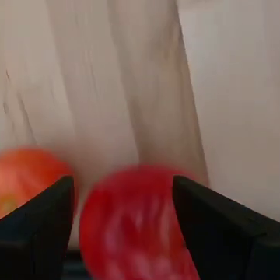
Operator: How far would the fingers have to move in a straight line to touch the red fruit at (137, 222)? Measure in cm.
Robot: 2.8 centimetres
